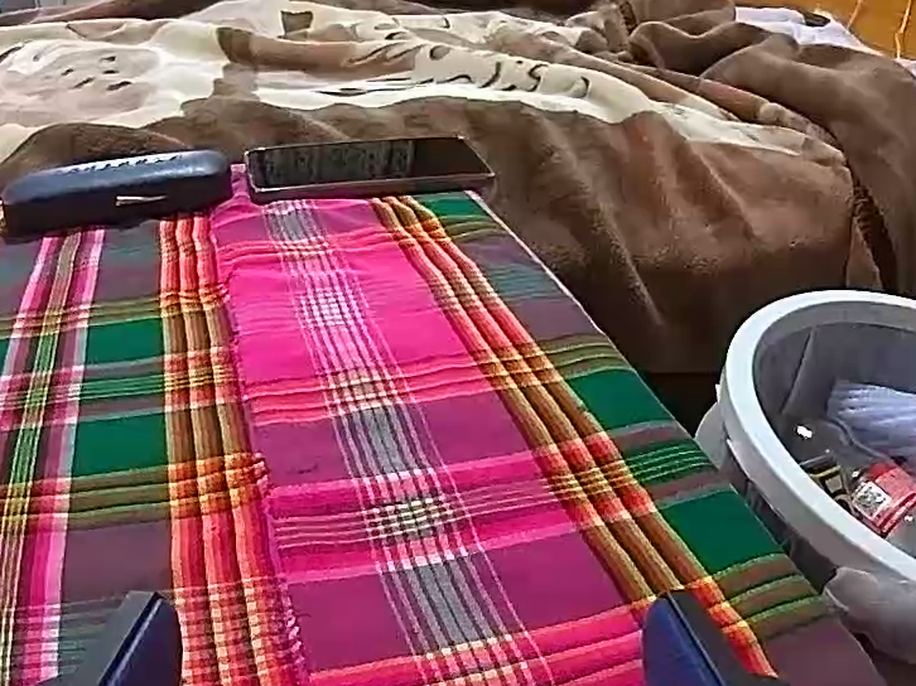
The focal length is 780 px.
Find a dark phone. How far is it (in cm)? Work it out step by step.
Location: (374, 168)
Edges: (247, 177), (484, 160)
Size in pixels = sqrt((484 - 247)^2 + (177 - 160)^2) = 238 px
True size ≈ 15.8 cm
Distance from the camera = focal length * true size / size in pixels = 780 * 15.8 / 238 = 51.8 cm
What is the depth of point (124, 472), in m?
0.258
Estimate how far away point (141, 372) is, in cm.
30.9
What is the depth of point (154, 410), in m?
0.288
